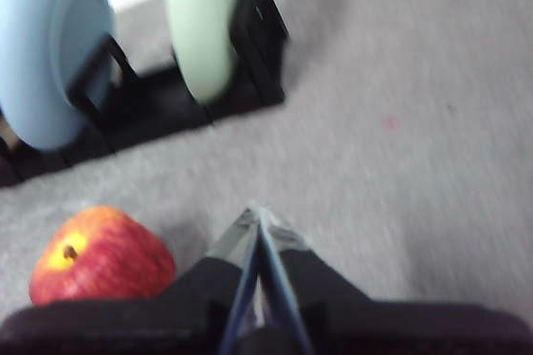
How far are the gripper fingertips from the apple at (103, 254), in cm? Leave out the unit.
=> 12.7
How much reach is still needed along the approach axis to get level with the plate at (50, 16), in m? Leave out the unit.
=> 0.238
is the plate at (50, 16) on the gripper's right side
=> No
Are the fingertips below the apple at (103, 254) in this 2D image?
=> No
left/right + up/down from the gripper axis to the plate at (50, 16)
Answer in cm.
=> 16.6 left, 3.6 up
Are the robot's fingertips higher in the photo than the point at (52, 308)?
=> Yes
